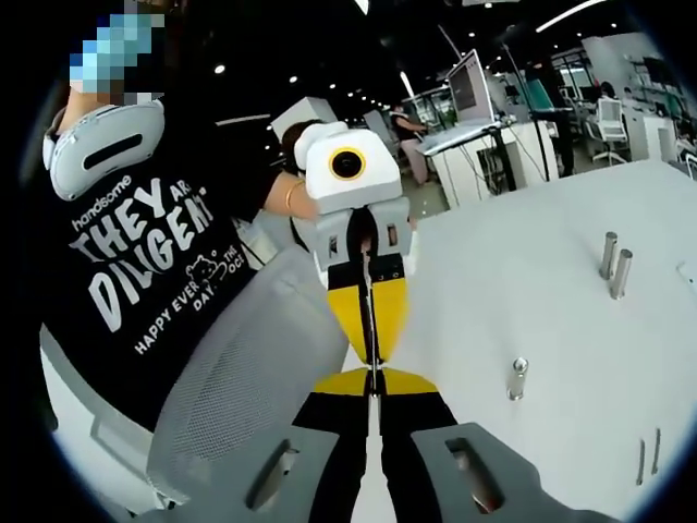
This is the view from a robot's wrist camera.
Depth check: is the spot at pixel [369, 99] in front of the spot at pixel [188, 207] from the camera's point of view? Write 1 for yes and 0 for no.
0
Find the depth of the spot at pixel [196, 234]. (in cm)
25.5
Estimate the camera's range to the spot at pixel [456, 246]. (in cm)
42.5
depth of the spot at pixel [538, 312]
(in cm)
22.4
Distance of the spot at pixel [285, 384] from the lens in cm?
28.7
